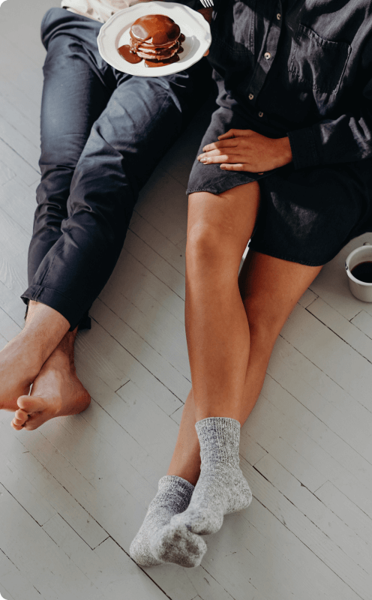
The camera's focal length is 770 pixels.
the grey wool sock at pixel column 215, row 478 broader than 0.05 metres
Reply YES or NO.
YES.

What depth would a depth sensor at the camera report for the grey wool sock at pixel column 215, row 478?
About 1.36 metres.

